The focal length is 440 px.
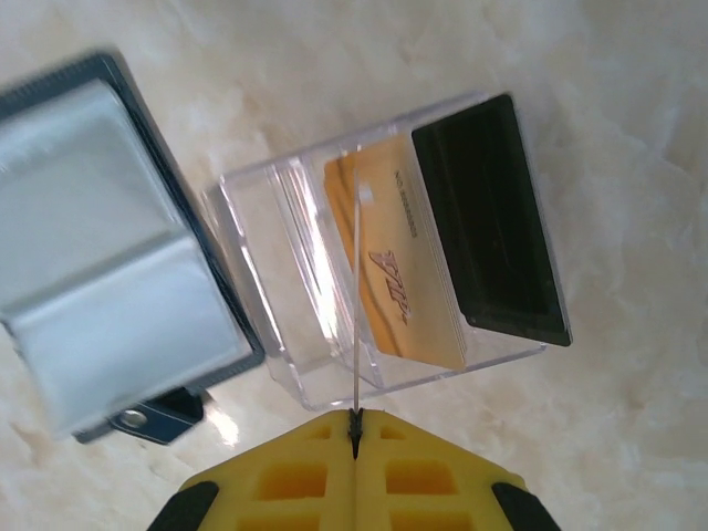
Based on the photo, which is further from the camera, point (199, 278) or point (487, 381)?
point (487, 381)

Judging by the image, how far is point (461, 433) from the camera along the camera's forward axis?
24.5 centimetres

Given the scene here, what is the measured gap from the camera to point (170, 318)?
20.1 centimetres

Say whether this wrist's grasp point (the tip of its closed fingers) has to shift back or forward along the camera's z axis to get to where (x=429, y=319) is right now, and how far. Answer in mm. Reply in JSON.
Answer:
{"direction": "forward", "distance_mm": 78}

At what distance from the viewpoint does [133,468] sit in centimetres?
22.7

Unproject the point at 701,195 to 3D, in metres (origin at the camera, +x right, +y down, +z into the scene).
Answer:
(0.190, -0.041, 0.235)

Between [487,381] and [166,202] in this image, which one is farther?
[487,381]

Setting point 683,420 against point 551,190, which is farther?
point 683,420

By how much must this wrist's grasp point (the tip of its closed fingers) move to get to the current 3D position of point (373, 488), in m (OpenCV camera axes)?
(0.002, -0.004, -0.031)

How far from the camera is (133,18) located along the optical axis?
189mm

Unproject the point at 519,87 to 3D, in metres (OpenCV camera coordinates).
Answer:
(0.082, -0.090, 0.213)

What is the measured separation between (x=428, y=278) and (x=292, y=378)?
103mm

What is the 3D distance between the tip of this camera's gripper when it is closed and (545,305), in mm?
93

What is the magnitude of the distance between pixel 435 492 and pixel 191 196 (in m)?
0.176

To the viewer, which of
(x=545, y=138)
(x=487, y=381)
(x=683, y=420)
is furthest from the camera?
(x=683, y=420)

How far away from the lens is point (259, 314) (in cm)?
21.9

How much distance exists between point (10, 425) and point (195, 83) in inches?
7.54

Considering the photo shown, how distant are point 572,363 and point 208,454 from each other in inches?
8.14

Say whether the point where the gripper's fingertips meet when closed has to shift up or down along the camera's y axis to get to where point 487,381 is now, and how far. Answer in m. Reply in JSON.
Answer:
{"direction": "down", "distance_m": 0.026}

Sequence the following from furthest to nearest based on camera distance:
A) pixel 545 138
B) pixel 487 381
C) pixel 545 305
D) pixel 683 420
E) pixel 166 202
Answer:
pixel 683 420, pixel 487 381, pixel 545 138, pixel 166 202, pixel 545 305

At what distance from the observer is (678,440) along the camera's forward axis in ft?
0.864

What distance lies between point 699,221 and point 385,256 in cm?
18.9

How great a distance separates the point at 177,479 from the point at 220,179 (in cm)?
16.0

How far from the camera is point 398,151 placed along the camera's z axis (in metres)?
0.151

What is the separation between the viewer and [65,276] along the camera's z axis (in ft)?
0.632

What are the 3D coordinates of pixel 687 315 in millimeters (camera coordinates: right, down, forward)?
(192, 26, 248)

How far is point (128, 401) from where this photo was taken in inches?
7.84
